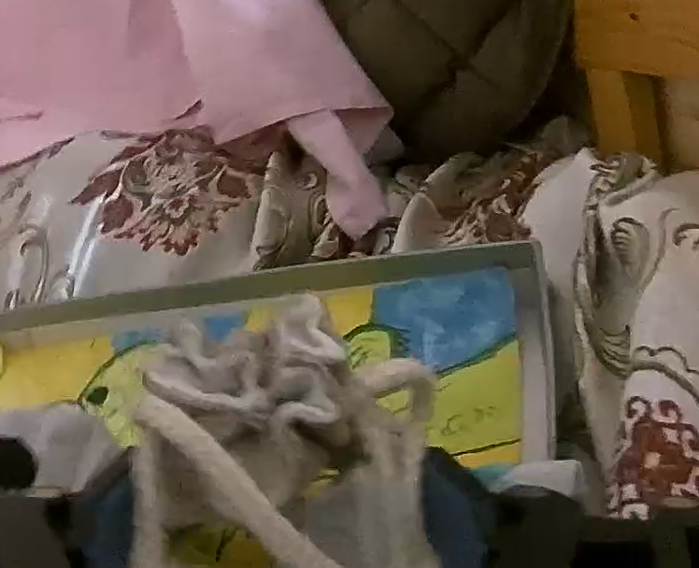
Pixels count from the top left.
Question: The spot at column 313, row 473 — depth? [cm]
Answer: 14.1 centimeters.

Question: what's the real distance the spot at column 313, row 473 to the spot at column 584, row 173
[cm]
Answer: 20.6 centimeters.

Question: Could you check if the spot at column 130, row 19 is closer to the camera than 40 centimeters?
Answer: No.

